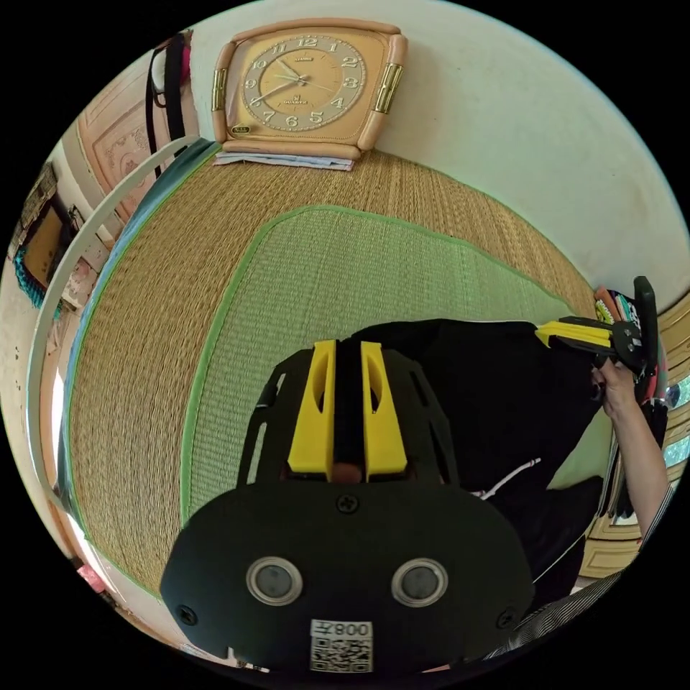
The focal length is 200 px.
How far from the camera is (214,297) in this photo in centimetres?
22.2

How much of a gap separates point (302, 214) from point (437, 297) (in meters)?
0.248

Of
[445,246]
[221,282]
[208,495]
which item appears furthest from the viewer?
[445,246]

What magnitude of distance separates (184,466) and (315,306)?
0.251 metres

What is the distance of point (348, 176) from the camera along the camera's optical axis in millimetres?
330

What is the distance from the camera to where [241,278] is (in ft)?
0.770

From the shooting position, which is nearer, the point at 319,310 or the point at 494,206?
the point at 319,310

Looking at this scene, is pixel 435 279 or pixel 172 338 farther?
pixel 435 279

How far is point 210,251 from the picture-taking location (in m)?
0.239

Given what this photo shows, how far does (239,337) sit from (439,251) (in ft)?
1.094

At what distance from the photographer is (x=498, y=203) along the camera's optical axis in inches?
16.78

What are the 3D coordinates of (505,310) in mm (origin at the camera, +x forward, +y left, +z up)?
(299, -281, 73)

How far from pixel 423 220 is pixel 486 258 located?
5.85 inches

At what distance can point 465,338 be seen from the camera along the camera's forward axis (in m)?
0.261

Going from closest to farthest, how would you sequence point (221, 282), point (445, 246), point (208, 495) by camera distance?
point (208, 495)
point (221, 282)
point (445, 246)

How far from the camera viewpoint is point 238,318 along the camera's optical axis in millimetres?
221

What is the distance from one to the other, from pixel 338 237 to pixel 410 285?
0.129 m

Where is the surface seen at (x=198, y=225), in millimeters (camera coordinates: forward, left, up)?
(250, 263, 216)

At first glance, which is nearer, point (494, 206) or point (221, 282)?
point (221, 282)

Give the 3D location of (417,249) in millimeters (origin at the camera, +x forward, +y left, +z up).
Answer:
(296, -109, 164)

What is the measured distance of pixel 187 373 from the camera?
0.194 meters

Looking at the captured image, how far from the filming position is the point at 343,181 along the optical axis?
0.323m

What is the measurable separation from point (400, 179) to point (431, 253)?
0.237 metres
